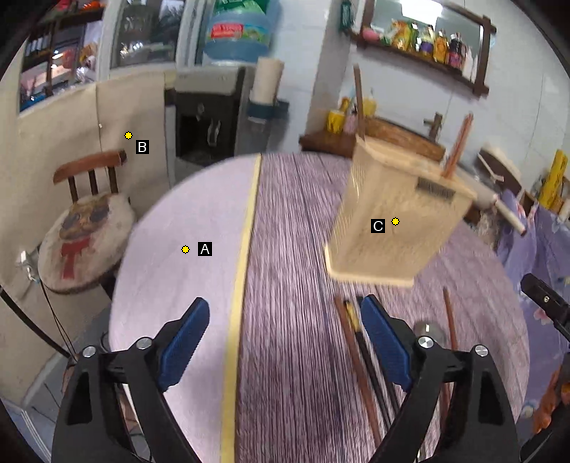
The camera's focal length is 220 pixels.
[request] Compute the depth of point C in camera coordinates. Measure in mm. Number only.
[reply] 193
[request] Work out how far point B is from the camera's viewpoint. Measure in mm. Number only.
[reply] 581
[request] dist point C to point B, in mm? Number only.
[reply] 865
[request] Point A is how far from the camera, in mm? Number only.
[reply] 249
